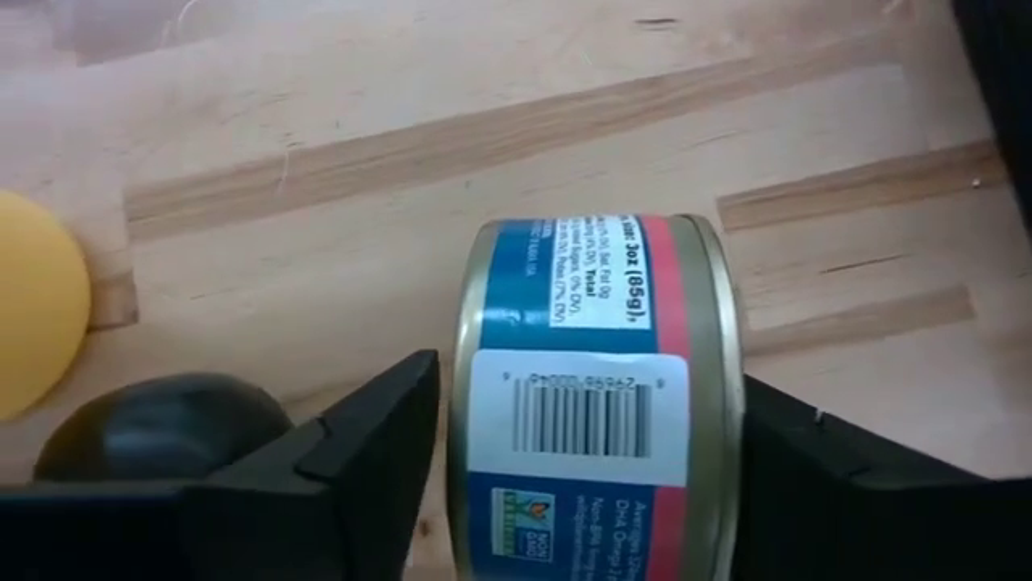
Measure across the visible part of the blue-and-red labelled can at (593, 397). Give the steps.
Physical size ~ 4.4 cm
Endpoints: (452, 397), (742, 397)
Apparent size = 742 - 452 = 290 px
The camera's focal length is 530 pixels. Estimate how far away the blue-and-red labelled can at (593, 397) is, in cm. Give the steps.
Depth = focal length * physical size / apparent size = 530 * 4.4 / 290 = 8.0 cm
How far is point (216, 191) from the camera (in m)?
0.167
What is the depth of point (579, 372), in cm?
8.0
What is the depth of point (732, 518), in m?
0.080
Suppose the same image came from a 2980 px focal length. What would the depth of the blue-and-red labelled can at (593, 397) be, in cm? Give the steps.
Depth = focal length * physical size / apparent size = 2980 * 4.4 / 290 = 45.2 cm
